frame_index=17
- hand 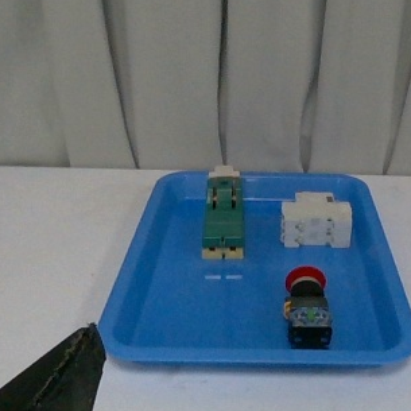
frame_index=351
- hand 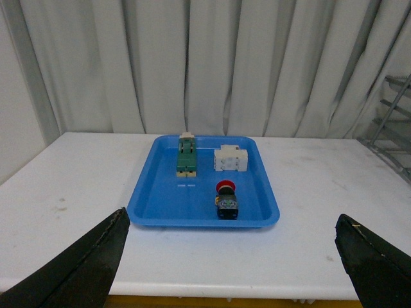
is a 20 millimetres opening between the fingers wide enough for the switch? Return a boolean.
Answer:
False
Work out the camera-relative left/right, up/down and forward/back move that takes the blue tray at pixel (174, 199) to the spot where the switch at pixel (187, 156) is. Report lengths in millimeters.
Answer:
Right 19 millimetres; up 87 millimetres; forward 87 millimetres
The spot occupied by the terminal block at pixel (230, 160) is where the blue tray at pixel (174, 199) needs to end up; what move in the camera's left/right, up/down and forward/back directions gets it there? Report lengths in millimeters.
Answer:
Right 119 millimetres; up 78 millimetres; forward 76 millimetres
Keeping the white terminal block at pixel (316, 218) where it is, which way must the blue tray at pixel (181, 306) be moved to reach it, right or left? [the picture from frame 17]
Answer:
Right
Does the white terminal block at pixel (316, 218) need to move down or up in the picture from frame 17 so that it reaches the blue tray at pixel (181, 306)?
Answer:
Down
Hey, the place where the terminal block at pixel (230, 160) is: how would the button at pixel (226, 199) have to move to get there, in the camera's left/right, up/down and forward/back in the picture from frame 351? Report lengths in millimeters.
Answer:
Right 20 millimetres; up 70 millimetres; forward 124 millimetres
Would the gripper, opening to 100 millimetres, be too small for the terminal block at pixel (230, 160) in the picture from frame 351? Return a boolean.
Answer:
False
